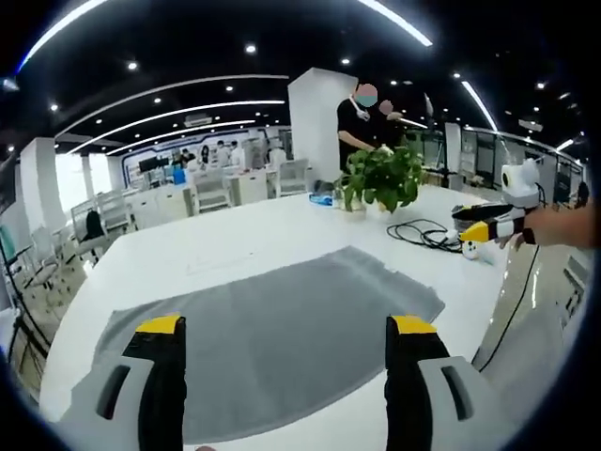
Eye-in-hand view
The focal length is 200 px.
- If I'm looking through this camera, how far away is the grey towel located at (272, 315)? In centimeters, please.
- About 36.0cm from the camera.
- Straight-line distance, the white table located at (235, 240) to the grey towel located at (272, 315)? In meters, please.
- Just about 0.397m.
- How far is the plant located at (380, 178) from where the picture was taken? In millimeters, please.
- Approximately 677mm.
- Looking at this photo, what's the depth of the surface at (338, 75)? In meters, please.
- That's 2.934m.
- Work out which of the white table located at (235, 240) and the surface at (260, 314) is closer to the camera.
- Looks like the surface at (260, 314).
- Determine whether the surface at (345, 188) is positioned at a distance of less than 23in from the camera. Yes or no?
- No
